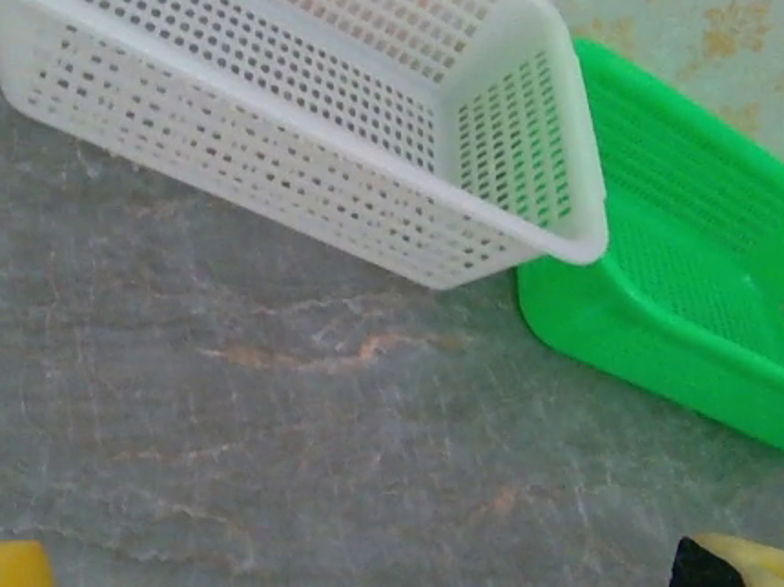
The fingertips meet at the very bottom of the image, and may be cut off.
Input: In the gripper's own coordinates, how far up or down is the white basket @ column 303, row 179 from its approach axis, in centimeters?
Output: 2.5 centimeters down
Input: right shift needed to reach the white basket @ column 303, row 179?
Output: no
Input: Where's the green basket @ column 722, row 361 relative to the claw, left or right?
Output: right
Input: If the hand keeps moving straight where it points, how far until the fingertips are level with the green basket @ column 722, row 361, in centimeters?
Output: approx. 30.3 centimeters
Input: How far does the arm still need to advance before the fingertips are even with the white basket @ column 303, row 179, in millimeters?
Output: approx. 275 millimeters
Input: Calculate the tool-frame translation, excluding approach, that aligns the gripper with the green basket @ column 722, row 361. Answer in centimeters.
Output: 21.7 centimeters right / 14.2 centimeters down
